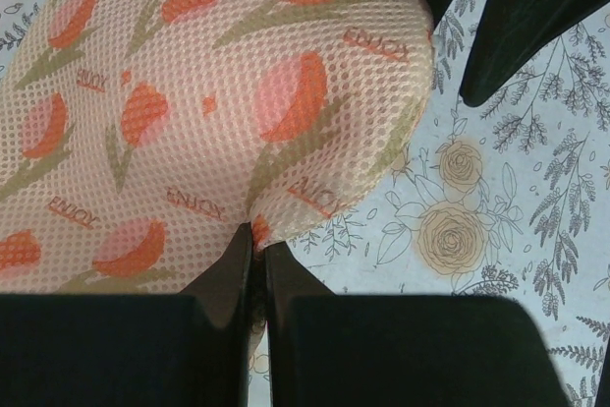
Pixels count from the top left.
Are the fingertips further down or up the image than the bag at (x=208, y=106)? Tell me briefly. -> The fingertips are further down in the image.
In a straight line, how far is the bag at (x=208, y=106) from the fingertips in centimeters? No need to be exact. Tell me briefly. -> 5 centimetres, roughly.
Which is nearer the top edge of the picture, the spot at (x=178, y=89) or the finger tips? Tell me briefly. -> The spot at (x=178, y=89) is closer to the top edge than the finger tips.
